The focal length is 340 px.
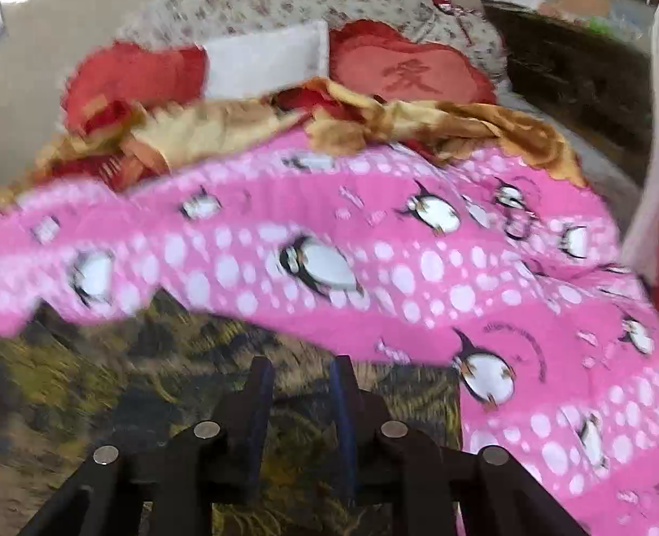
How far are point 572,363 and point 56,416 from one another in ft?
1.177

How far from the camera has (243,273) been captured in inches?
8.28

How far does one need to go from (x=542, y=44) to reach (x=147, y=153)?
114.4cm

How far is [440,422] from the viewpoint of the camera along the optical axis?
15.2cm

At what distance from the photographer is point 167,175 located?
0.304m

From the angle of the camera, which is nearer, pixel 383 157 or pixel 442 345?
pixel 442 345

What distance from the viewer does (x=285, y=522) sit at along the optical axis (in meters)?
0.124

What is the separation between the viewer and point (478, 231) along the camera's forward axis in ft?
0.802

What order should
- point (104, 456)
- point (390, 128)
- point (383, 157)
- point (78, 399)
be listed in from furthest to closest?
point (390, 128)
point (383, 157)
point (78, 399)
point (104, 456)

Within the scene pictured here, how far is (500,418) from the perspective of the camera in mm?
166

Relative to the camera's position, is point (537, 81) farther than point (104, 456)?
Yes

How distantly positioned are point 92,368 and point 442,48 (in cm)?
90.7

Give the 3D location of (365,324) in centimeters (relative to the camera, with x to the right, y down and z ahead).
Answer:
(2.1, 3.3, 19.6)

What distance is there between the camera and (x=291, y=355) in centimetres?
18.1

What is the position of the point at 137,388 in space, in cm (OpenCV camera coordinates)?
(-11.9, 7.5, 17.4)

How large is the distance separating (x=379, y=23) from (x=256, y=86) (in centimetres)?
38.1

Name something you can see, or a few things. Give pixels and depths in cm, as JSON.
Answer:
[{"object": "gold-and-red blanket", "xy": [438, 125], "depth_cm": 39.5}, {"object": "white pillow", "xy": [266, 59], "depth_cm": 62.9}]

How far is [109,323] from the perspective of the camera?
0.663 ft
